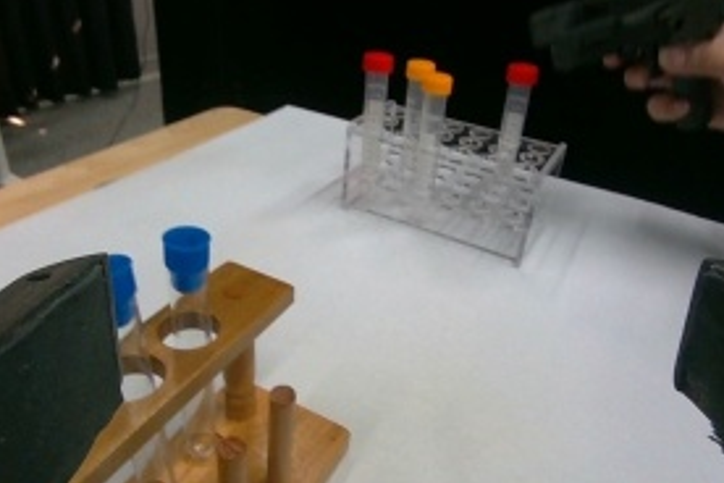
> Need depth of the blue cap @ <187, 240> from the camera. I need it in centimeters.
about 19.6 centimeters
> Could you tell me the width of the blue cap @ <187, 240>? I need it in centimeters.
about 1.4 centimeters
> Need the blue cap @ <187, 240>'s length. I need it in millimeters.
about 23 millimeters
